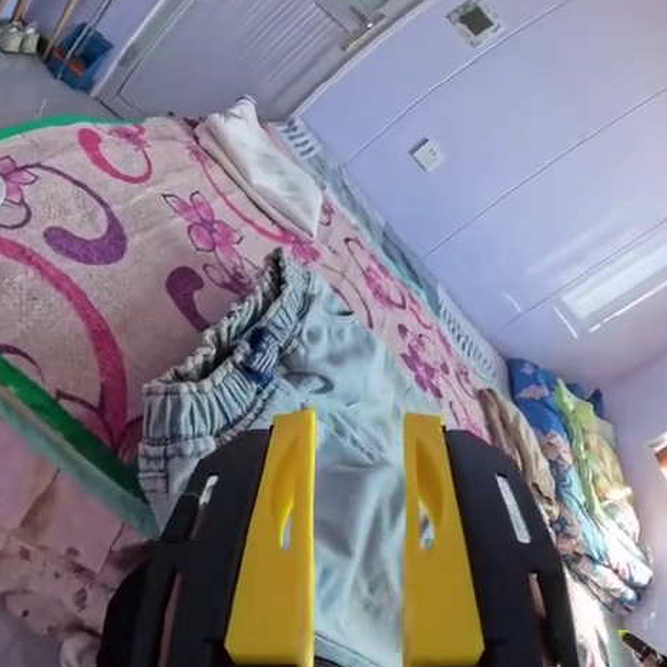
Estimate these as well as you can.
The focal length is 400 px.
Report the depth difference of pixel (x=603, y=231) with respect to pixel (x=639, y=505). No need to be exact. 37 centimetres
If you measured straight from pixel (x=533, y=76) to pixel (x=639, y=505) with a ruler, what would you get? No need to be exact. 264 centimetres
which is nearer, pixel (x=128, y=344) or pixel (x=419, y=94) Pixel (x=128, y=344)
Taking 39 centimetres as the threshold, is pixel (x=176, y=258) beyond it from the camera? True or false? True
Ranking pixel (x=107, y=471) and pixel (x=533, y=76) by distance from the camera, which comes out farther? Pixel (x=533, y=76)
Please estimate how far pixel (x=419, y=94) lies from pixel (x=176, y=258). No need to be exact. 205 centimetres
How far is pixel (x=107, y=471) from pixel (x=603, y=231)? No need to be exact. 284 centimetres
